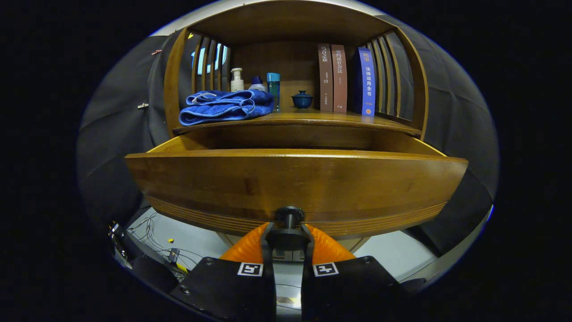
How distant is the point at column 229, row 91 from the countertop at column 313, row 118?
Looks like 414 mm.
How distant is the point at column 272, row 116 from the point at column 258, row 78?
Looks like 263 mm.
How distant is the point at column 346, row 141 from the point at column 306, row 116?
Looks like 147 mm.
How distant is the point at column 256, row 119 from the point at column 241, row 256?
Looks like 224 mm.
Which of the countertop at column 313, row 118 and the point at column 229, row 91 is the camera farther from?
The point at column 229, row 91, by depth.
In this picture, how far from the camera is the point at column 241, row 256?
Around 75 mm.
